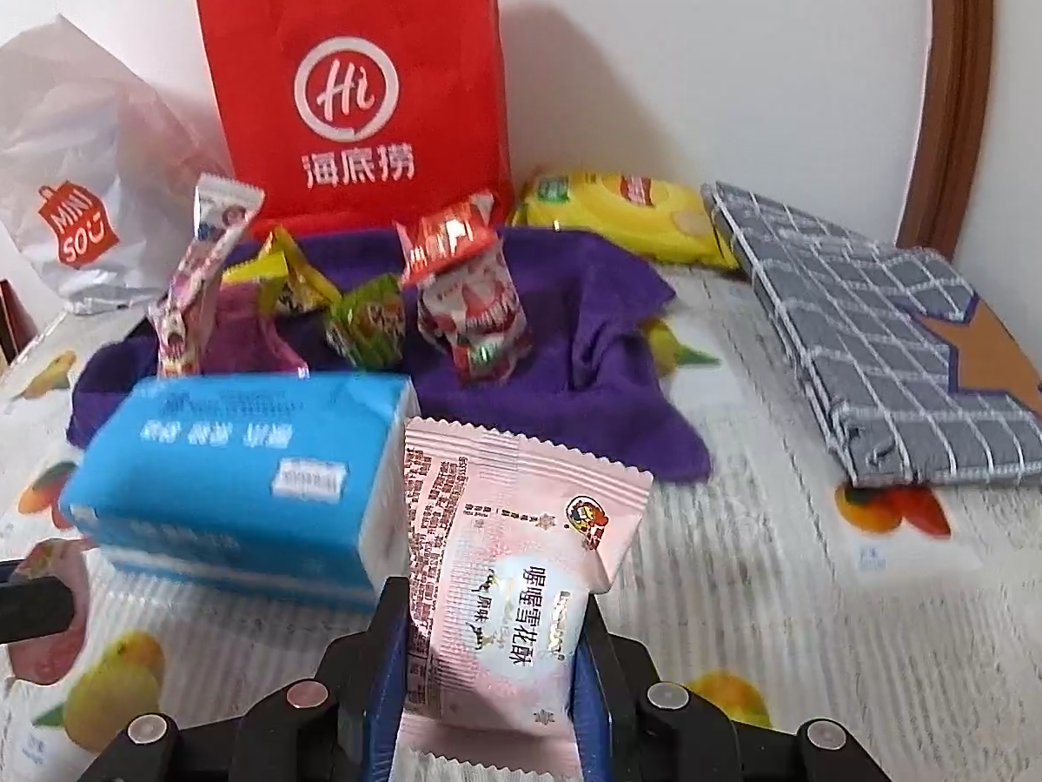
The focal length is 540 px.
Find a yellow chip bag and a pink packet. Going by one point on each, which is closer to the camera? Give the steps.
Yellow chip bag: at (662, 221), depth ≈ 38.5 cm
Pink packet: at (522, 527), depth ≈ 10.4 cm
Compare the depths: 10.4 < 38.5
Closer to the camera: pink packet
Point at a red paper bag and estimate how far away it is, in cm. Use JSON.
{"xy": [358, 76], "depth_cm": 30.5}
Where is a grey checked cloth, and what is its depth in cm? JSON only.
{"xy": [899, 405], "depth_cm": 23.5}
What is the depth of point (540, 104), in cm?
41.8
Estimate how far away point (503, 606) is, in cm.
9.8
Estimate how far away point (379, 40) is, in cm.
28.3
